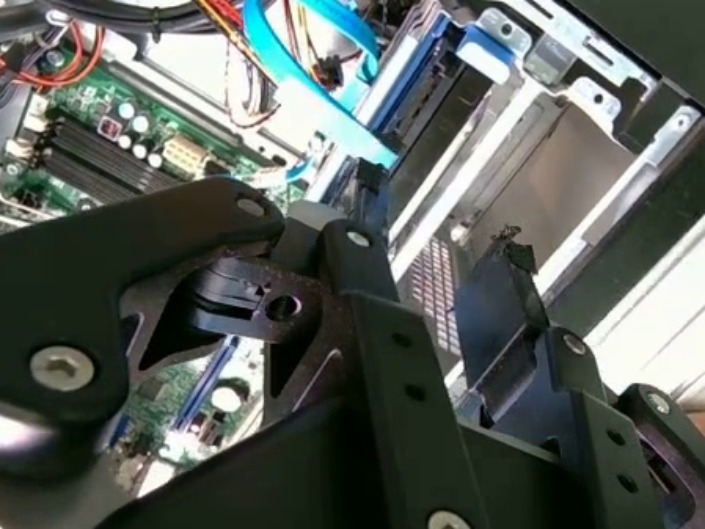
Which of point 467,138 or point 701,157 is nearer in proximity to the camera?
point 701,157

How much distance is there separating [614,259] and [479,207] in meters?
0.182

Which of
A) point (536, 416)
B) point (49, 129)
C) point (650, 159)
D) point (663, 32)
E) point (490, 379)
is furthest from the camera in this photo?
point (49, 129)

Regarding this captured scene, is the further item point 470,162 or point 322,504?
point 470,162

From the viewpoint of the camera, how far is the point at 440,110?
7.83 inches

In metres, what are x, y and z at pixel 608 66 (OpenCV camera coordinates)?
(0.073, -0.057, 0.173)

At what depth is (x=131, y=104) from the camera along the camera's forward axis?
0.344 meters

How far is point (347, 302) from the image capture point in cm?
9.4

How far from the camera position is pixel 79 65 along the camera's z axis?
0.333 metres

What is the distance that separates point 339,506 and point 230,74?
31.1cm

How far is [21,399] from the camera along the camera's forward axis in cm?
6.2

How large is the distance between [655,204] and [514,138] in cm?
17.4

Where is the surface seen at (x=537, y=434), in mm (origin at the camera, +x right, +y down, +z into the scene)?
(32, 29, 103)

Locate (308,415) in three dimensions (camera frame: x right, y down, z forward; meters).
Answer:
(-0.005, 0.019, 0.079)

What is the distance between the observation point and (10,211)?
1.215 feet

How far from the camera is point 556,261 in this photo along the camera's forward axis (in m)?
0.204

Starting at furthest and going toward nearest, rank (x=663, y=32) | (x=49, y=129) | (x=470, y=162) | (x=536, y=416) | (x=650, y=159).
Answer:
(x=49, y=129)
(x=470, y=162)
(x=650, y=159)
(x=663, y=32)
(x=536, y=416)

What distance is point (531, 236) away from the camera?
284 mm

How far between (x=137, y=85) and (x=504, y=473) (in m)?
0.325

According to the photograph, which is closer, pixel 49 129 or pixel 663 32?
pixel 663 32

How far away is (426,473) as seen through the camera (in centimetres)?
6.8

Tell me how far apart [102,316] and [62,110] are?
0.320 metres

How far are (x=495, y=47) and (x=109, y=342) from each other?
0.150 m
